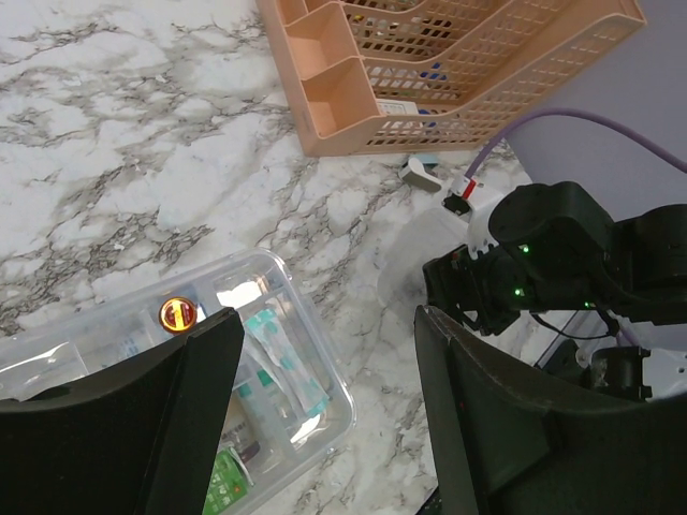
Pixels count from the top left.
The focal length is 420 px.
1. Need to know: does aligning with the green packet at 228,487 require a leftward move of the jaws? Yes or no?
yes
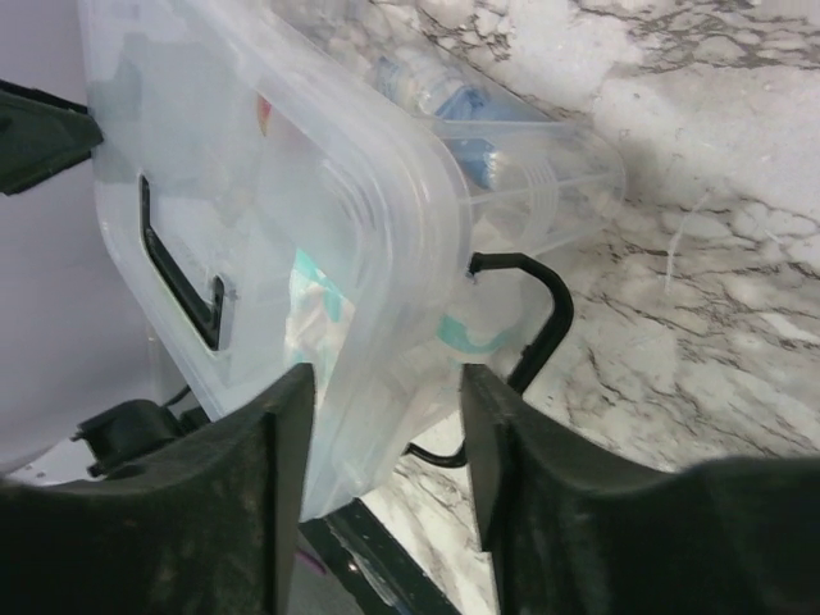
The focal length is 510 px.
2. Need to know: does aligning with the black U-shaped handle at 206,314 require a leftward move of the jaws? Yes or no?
yes
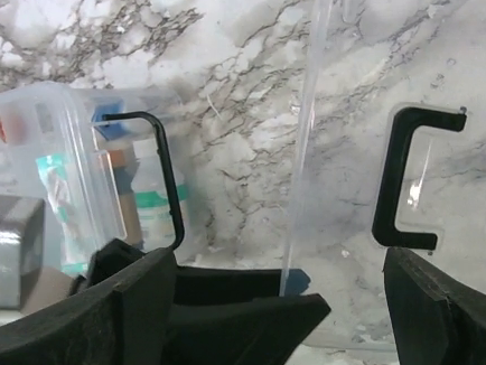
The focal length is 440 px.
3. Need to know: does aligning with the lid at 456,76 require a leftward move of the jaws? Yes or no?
no
